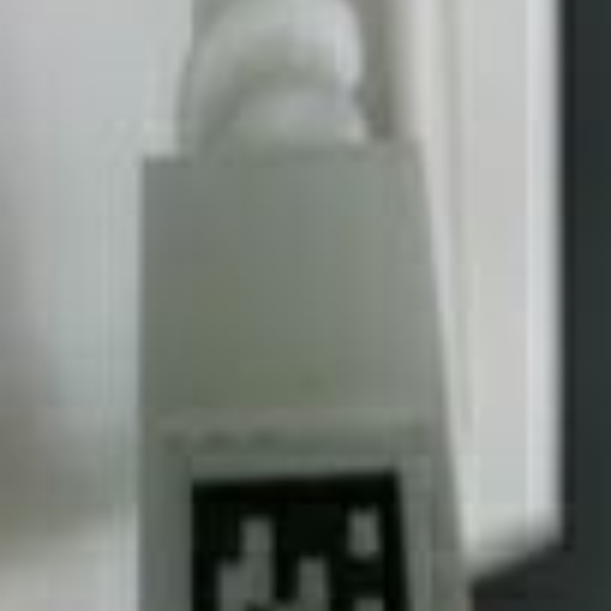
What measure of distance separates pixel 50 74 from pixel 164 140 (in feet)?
0.089

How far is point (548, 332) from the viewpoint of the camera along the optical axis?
218 mm

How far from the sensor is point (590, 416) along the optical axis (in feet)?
0.859

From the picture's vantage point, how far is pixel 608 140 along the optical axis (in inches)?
9.59

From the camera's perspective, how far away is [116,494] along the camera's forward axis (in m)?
0.228

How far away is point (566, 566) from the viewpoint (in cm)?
27.2

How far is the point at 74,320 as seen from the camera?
229 millimetres

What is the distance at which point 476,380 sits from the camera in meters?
0.219

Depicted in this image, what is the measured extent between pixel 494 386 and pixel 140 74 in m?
0.091

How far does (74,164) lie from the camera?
0.721 ft

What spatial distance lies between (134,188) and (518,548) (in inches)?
4.81

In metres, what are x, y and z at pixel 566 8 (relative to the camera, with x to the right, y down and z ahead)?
(0.062, -0.040, 0.233)

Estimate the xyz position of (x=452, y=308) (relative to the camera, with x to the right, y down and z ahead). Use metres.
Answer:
(0.033, 0.000, 0.214)

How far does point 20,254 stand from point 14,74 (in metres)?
0.025

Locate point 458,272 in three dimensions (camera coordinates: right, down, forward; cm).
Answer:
(3.4, -0.4, 21.2)

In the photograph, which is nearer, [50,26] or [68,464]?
[50,26]

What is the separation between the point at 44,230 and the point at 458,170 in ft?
0.315

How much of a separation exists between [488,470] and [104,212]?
97mm

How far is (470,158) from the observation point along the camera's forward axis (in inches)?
8.09
